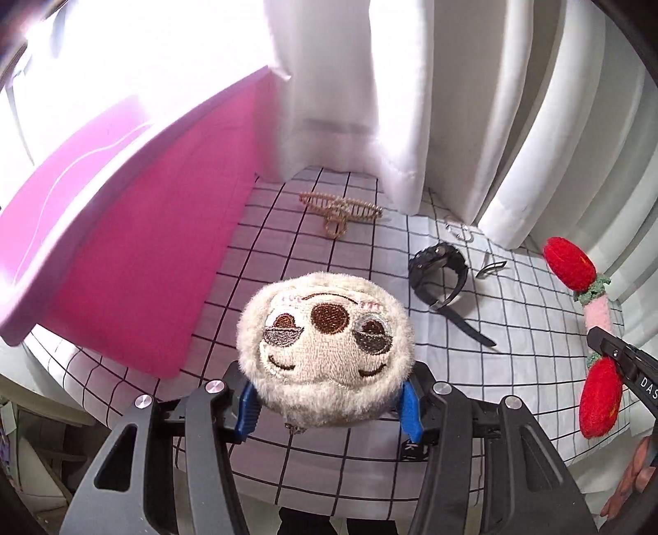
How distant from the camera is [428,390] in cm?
7.6

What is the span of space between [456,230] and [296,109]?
0.292 metres

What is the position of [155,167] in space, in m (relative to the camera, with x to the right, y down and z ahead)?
(-0.102, -0.063, 0.114)

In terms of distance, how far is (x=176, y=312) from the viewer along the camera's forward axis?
7.42 inches

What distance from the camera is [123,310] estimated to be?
4.64 inches

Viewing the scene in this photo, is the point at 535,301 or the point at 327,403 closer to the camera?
the point at 327,403

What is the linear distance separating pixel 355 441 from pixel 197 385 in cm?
14.8

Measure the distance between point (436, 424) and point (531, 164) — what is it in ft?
1.082

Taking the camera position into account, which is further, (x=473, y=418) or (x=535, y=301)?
(x=535, y=301)

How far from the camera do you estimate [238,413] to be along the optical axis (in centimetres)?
6.7

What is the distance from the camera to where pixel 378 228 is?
328 millimetres

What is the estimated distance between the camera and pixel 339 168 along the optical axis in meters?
0.402

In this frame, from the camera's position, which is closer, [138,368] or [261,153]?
[138,368]

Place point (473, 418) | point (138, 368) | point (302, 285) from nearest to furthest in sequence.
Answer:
point (473, 418)
point (302, 285)
point (138, 368)

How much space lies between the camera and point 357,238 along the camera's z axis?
1.032ft

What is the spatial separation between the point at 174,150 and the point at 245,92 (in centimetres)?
13.3

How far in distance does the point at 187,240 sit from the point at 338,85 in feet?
0.985

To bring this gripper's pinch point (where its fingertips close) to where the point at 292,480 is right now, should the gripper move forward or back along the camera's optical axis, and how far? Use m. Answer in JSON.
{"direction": "forward", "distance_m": 0.020}

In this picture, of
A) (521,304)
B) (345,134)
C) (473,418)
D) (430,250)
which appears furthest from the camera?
(345,134)

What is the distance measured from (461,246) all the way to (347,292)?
0.972 feet

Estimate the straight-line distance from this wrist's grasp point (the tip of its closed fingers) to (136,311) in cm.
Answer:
12.7

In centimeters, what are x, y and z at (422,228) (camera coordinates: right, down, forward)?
(13.2, -6.4, 33.6)

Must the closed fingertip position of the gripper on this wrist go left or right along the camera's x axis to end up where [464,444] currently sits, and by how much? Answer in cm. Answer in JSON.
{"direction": "right", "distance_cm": 3.6}

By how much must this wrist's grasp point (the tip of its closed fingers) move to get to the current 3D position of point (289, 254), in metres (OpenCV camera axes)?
(-0.044, -0.057, 0.160)

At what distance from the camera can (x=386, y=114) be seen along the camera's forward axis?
265 millimetres

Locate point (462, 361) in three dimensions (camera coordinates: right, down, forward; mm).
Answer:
(139, 92, 227)

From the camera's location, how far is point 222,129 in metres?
0.185
